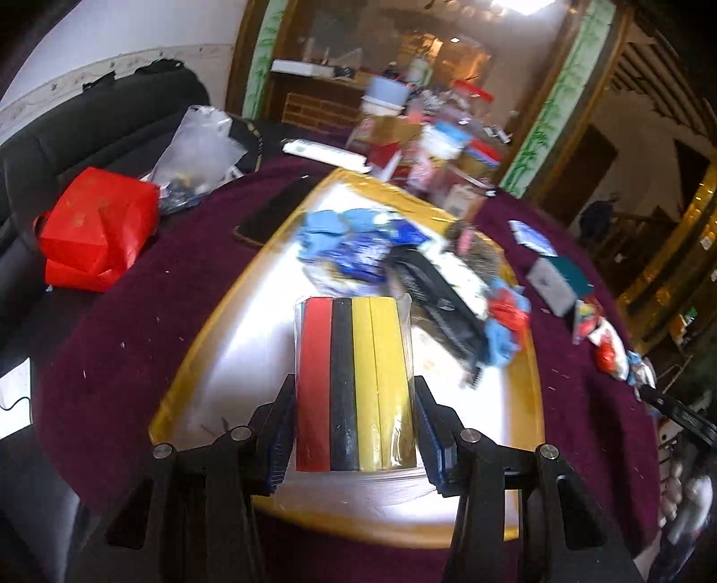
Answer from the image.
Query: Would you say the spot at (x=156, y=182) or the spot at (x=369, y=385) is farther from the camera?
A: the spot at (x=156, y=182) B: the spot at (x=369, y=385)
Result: A
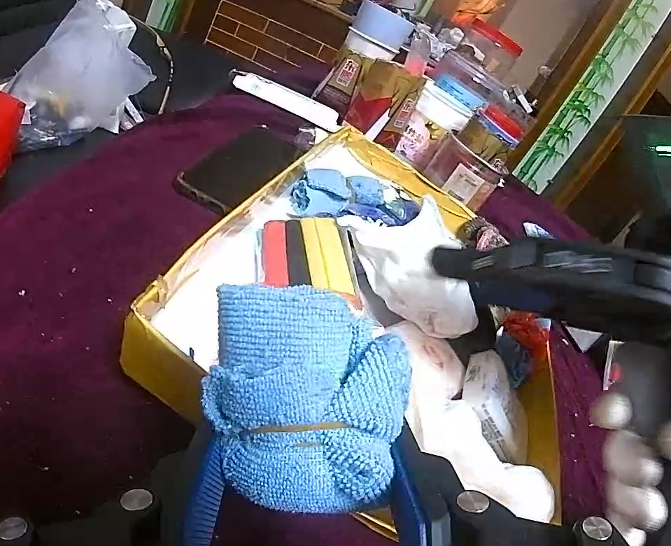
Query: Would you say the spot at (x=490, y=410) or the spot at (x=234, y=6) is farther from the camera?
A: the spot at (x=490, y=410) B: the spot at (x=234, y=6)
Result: B
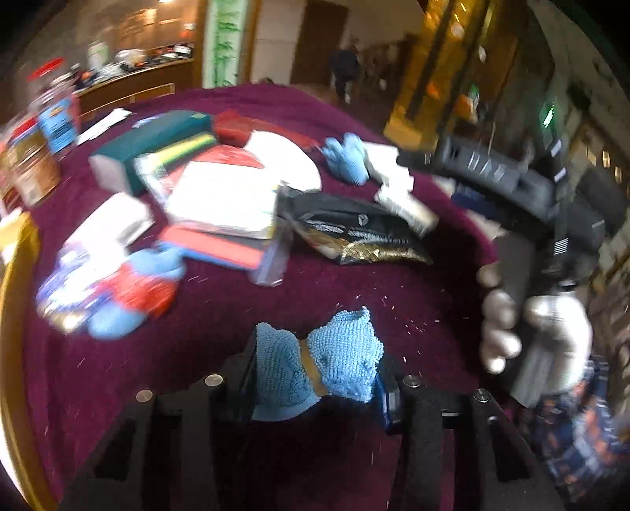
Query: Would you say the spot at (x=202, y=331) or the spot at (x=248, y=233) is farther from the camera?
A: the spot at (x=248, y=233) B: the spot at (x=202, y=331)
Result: A
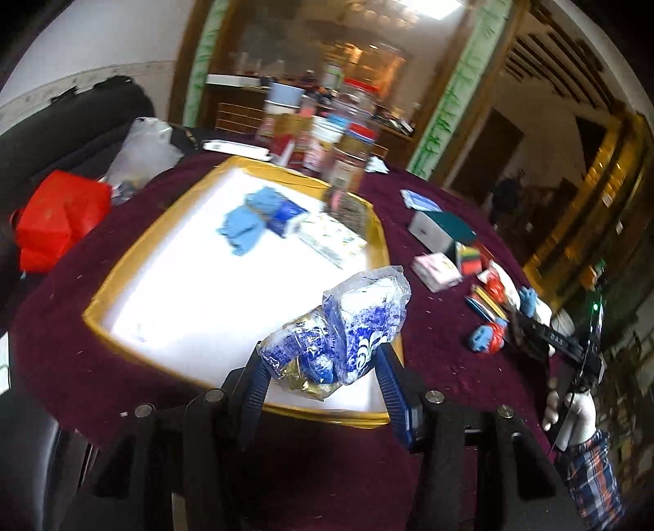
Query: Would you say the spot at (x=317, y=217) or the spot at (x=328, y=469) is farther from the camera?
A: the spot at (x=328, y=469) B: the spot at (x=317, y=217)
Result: B
